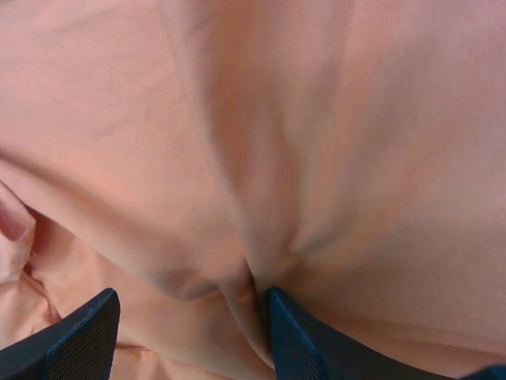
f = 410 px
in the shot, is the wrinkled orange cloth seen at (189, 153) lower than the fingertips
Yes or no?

no

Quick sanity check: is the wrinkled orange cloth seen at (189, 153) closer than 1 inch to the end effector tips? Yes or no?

no

